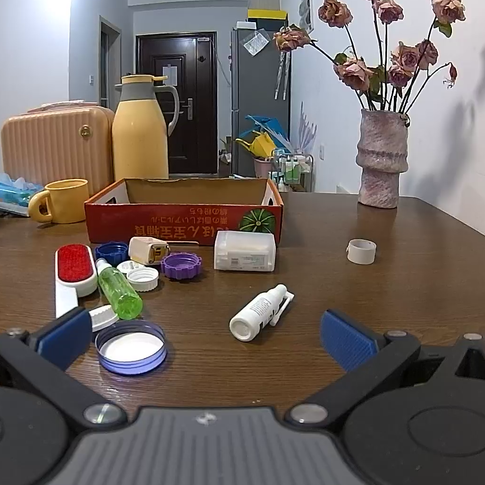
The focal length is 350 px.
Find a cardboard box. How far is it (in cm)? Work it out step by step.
Pixel: (171, 209)
Opposite edges: (86, 212), (282, 212)
Apparent span = 282 - 86 = 196 px
Physical span ~ 31.7 cm
Depth = focal length * physical span / apparent span = 350 * 31.7 / 196 = 56.6 cm
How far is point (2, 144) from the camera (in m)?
0.791
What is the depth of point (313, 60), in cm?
215.5
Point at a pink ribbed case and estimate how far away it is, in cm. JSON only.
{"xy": [58, 141], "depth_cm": 79.0}
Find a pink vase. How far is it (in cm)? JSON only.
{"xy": [383, 143], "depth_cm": 72.9}
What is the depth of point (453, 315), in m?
0.340
